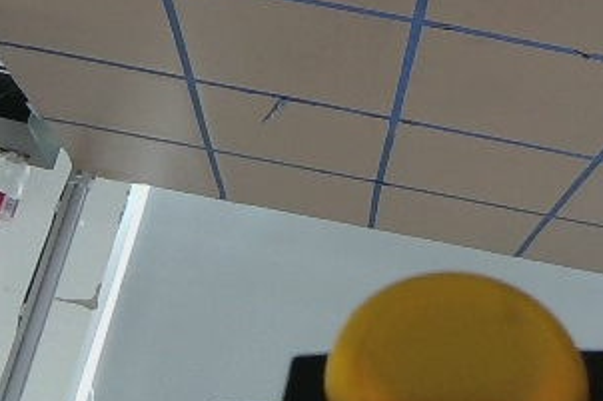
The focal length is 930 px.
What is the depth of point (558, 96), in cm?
93.8
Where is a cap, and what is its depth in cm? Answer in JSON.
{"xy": [456, 382], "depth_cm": 14.3}
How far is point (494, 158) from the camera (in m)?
1.128
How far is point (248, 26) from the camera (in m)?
0.916
